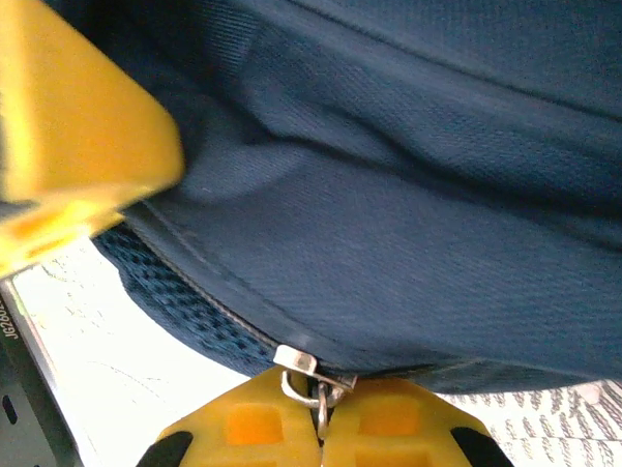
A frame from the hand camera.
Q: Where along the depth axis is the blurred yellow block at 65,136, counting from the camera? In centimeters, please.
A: 5.7 centimeters from the camera.
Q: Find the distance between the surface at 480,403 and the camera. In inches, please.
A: Depth: 5.2 inches.
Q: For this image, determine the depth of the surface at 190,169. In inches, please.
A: The surface at 190,169 sits about 3.2 inches away.
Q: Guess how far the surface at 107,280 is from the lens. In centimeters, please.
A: 19.9 centimeters, roughly.
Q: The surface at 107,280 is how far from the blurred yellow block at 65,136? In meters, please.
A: Around 0.160 meters.
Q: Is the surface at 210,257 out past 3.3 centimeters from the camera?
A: yes
